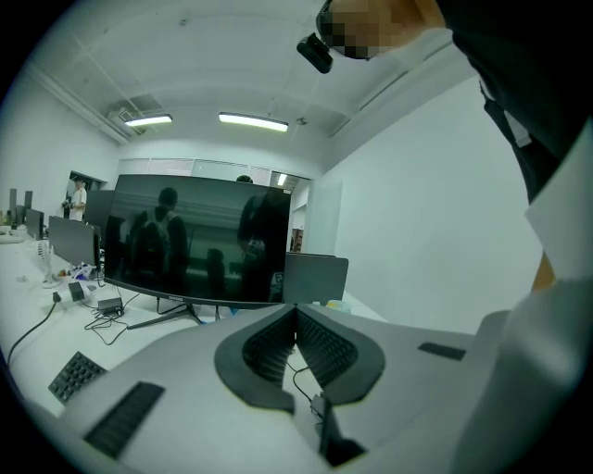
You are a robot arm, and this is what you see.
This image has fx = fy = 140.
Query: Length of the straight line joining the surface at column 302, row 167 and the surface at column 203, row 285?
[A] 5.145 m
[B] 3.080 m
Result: [B]
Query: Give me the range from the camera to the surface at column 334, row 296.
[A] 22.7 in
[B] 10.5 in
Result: [A]
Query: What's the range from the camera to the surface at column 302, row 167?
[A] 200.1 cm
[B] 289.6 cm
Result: [B]
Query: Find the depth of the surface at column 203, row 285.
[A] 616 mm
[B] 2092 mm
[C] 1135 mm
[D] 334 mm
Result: [D]
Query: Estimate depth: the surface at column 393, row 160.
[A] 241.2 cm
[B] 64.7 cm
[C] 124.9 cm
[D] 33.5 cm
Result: [C]
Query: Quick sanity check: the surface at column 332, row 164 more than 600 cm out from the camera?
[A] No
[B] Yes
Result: [A]
